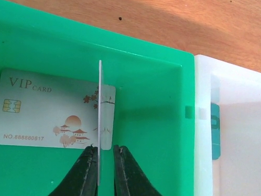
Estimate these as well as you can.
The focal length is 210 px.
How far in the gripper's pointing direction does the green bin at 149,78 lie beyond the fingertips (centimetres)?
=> That'd be 5.4 centimetres.
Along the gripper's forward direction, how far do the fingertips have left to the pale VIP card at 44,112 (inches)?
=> Looks like 2.2 inches.
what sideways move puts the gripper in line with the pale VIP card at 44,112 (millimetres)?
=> It comes to 47 millimetres to the left.
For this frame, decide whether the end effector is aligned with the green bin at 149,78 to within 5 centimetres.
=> Yes.
